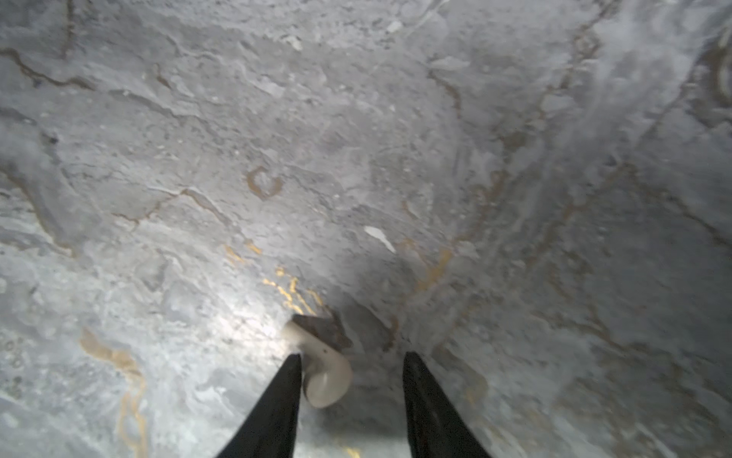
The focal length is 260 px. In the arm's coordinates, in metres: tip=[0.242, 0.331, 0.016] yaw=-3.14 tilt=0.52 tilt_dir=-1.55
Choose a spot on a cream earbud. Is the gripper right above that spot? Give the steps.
Cream earbud: pixel (325, 377)
Going straight down, the gripper lands at: (356, 362)
Offset right in the picture ≈ -0.012 m
Offset up in the picture ≈ -0.005 m
Picture right, in the arm's axes = (cos(yaw), sin(yaw)) = (cos(-3.14), sin(-3.14)) = (-1.000, -0.002)
Picture up, in the arm's axes = (-sin(yaw), cos(yaw)) = (0.002, -1.000)
Move = offset right * picture right + offset up * picture up = -0.012 * (-1.000, -0.002) + (-0.005) * (0.002, -1.000) = (0.012, 0.005) m
Target = tip + move = (0.242, 0.331) + (0.012, 0.005) = (0.254, 0.336) m
Length of the move = sqrt(0.012^2 + 0.005^2) = 0.013 m
Lined up (within 0.02 m)? 0.013 < 0.02, so yes
